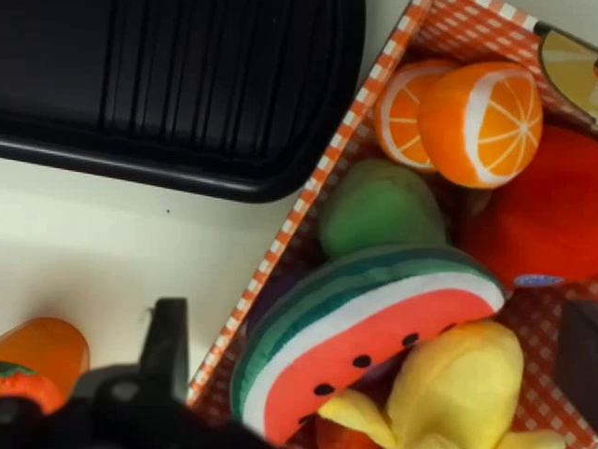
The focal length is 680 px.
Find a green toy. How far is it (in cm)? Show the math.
Location: (383, 209)
Opposite edges: (319, 213), (435, 199)
Size in pixels = sqrt((435 - 319)^2 + (213 - 199)^2) = 117 px
True size: about 5.8 cm
Distance = focal length * true size / size in pixels = 680 * 5.8 / 117 = 33.7 cm
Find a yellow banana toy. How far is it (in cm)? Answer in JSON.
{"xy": [463, 383], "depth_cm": 31.1}
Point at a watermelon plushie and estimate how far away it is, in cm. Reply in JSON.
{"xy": [360, 339], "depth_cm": 29.6}
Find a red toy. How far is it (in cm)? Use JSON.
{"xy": [565, 209], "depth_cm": 30.4}
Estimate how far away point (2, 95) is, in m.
0.39
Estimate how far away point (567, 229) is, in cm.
30.4
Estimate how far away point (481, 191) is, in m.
0.32
